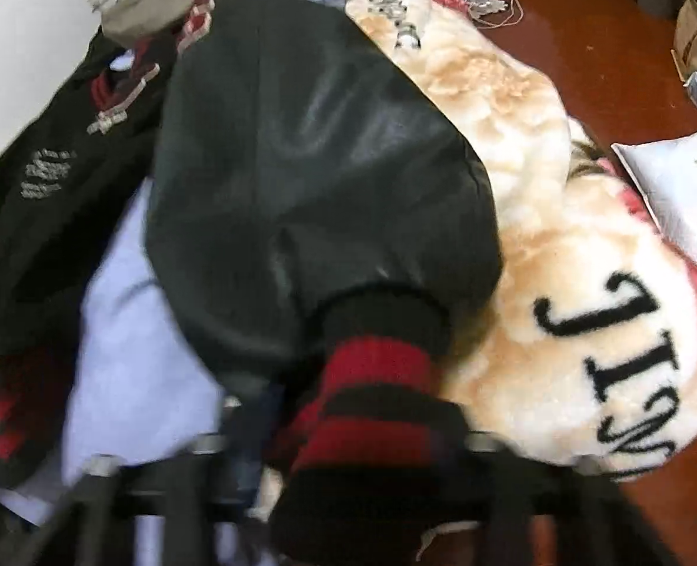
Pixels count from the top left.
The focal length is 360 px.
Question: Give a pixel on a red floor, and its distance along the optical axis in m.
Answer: (x=609, y=52), 0.719 m

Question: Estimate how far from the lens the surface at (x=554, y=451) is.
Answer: 0.119 m

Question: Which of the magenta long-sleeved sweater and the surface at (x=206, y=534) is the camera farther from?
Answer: Not in this picture

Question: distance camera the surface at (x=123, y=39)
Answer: 0.497 m

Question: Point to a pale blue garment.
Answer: (x=133, y=318)

